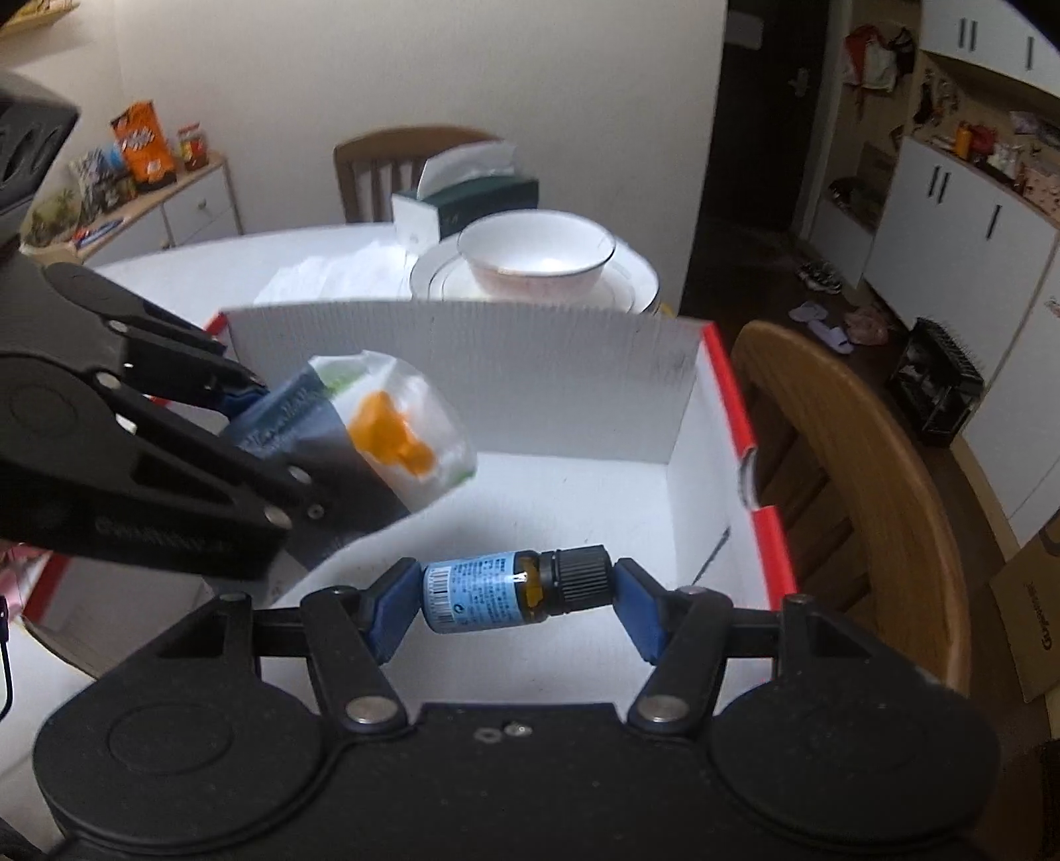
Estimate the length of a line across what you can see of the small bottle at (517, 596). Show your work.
True size ≈ 2.2 cm
Edges: (512, 552), (521, 625)
Size in pixels = √((521 - 512)² + (625 - 552)²) = 74 px
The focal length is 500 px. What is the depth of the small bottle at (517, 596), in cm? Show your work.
Distance = focal length · true size / size in pixels = 500 · 2.2 / 74 = 14.9 cm
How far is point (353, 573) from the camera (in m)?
0.260
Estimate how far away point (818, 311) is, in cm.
191.8
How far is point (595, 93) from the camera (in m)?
0.929
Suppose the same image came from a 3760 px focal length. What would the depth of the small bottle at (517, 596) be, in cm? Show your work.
Distance = focal length · true size / size in pixels = 3760 · 2.2 / 74 = 111.8 cm
